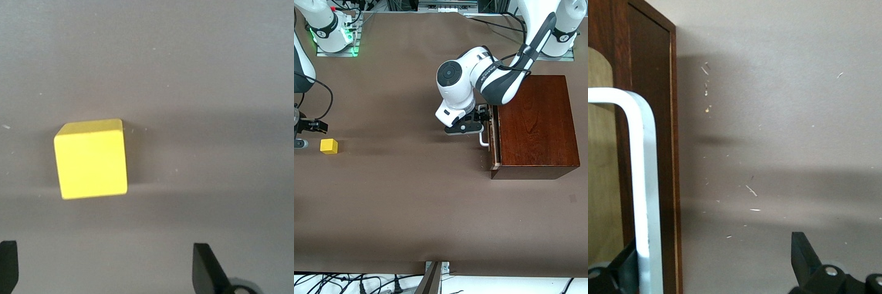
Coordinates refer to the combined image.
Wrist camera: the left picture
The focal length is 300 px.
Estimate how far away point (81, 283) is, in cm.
30.0
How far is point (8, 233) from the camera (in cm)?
28.5
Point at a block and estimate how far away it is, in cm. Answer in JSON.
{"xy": [91, 159], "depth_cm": 21.7}
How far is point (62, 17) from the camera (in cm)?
23.6
